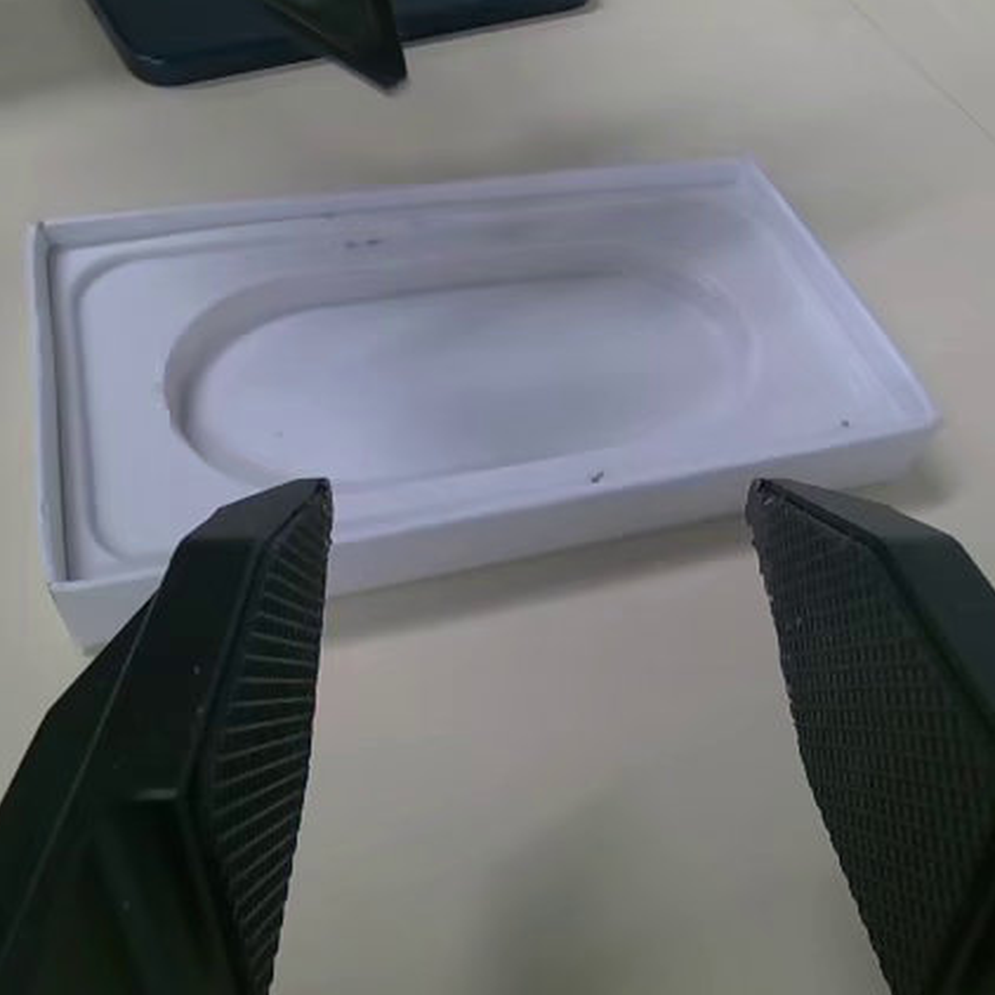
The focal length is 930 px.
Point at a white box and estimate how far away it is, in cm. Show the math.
Position in the image: (522, 366)
Opposite edges: (39, 441), (837, 274)
Size in the image = √((837 − 39)² + (441 − 274)²) = 815 px
Real size ≈ 18.1 cm
Depth = focal length × real size / size in the image = 930 × 18.1 / 815 = 20.7 cm
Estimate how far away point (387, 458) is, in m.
0.192
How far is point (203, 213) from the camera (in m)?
0.212
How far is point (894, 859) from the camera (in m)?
0.069
